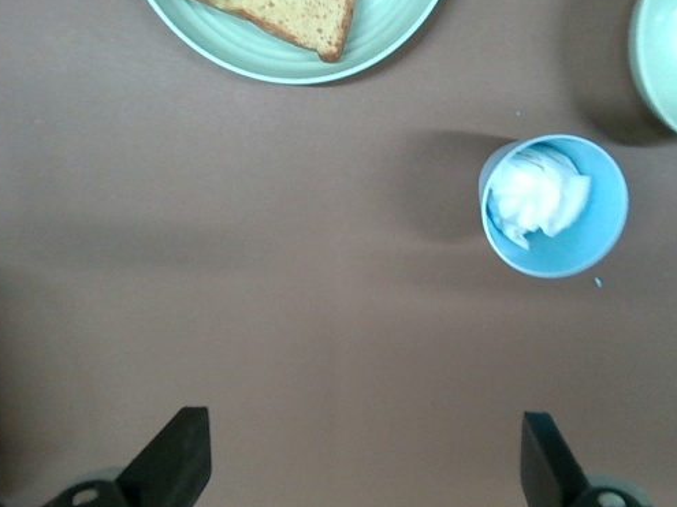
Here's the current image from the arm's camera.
**Question:** How wide does the hand have to open to take the blue cup @ 564,254? Give it in metres.
**Answer:** 0.084m

